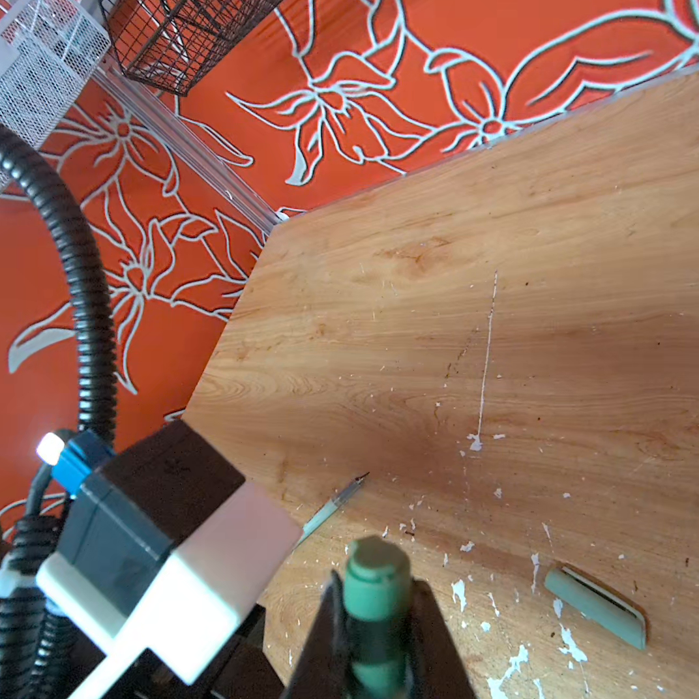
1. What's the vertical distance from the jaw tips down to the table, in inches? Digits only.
9.2
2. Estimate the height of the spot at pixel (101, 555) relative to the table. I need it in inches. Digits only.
10.7
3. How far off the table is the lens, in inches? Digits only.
12.4
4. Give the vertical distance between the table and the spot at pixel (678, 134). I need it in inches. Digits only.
0.0
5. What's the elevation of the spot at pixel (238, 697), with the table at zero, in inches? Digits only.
8.1
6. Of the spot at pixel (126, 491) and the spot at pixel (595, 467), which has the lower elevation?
spot at pixel (595, 467)
